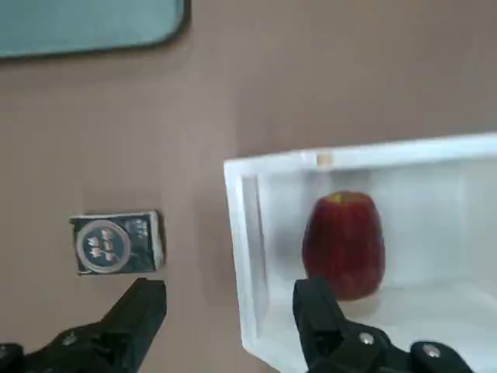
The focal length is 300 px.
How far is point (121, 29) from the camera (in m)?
0.28
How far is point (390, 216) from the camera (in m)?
0.29
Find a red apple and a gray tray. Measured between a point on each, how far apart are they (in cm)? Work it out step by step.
Red apple: pixel (342, 245), depth ≈ 22.0 cm
Gray tray: pixel (36, 27), depth ≈ 27.6 cm
Difference across the image ≈ 32.7 cm
Depth difference = 27.6 − 22.0 = 5.6 cm
Total distance = √(difference across the image² + depth difference²) = √(32.7² + 5.6²) = 33.2 cm
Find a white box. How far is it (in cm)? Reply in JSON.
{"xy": [432, 188], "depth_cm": 28.5}
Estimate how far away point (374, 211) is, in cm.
23.1
